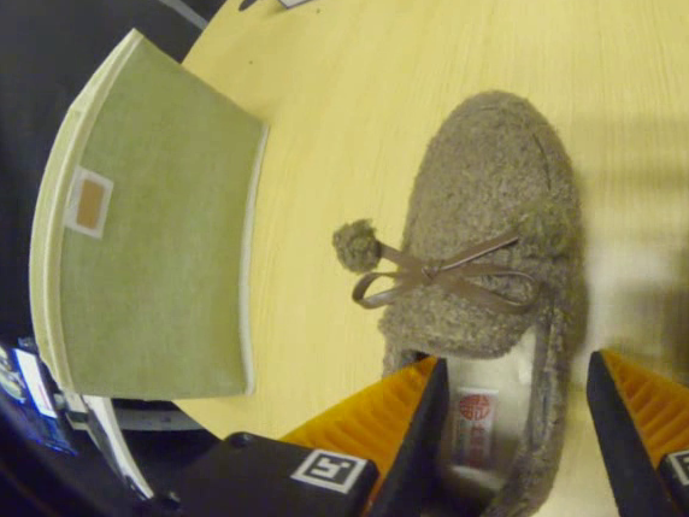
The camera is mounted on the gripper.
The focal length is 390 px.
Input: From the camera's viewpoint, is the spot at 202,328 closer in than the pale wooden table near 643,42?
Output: no
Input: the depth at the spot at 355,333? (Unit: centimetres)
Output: Approximately 26.0 cm.
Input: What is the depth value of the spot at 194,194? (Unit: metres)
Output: 0.306 m from the camera.
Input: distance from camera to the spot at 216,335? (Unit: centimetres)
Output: That's 30.9 cm.
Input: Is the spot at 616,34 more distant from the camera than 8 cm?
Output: yes
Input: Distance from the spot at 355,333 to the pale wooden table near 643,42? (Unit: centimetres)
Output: The distance is about 29.3 cm.
